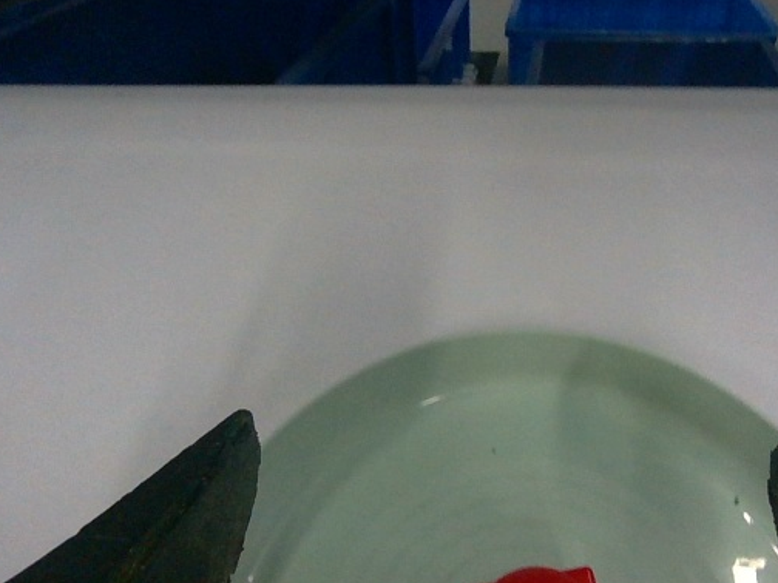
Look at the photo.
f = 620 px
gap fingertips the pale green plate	10 cm
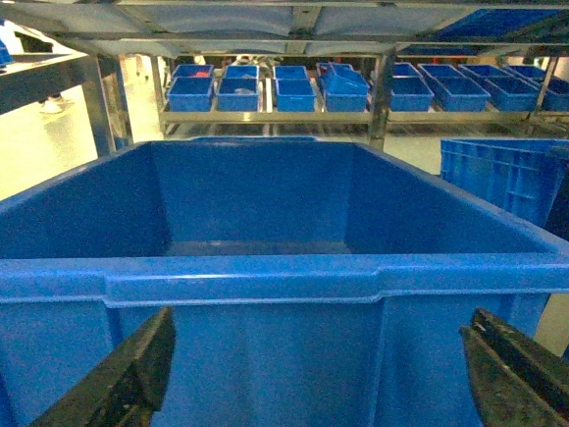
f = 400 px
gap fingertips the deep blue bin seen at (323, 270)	8 cm
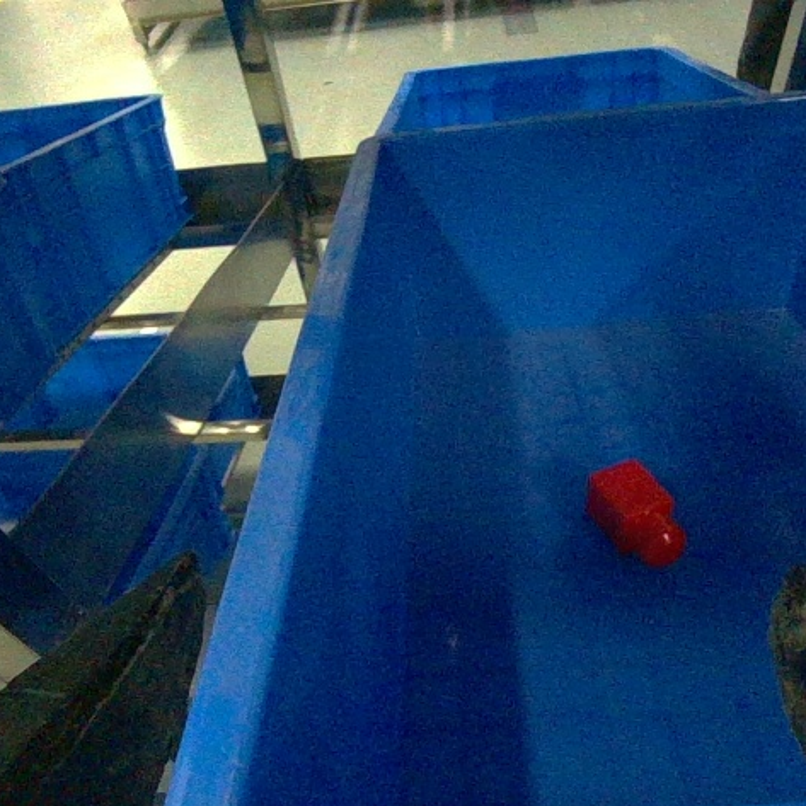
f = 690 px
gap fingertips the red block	28 cm
